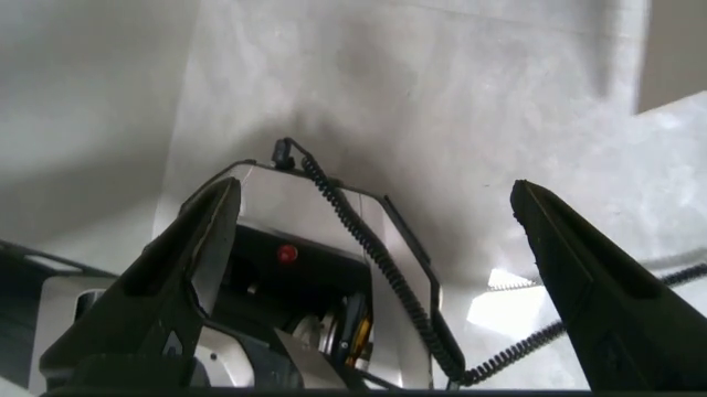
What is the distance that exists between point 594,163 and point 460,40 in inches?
13.61

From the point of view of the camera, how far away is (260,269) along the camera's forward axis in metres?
0.553

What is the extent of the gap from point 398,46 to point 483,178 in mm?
319

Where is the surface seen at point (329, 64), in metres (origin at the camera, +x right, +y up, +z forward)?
(-0.049, 0.288, 0.778)

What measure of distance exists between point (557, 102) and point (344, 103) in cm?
41.5

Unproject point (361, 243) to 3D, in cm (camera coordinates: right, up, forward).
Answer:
(1.3, -6.2, 49.4)

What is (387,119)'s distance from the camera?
2.457ft

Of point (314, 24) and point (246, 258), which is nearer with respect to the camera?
point (246, 258)

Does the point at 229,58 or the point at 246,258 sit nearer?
the point at 246,258

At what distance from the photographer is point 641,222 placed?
647mm

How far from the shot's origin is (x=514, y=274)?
0.715 meters

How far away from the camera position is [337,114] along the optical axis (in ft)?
2.543

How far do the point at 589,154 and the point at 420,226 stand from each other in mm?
340

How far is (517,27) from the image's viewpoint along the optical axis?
0.680 m

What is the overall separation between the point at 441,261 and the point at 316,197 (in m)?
0.343

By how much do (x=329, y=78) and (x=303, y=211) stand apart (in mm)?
368

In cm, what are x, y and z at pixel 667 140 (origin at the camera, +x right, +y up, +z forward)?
(56.0, 10.2, 63.5)

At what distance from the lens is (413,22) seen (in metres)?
0.728

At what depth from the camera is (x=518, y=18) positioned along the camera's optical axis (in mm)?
677

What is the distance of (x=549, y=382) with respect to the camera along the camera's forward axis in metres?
0.703
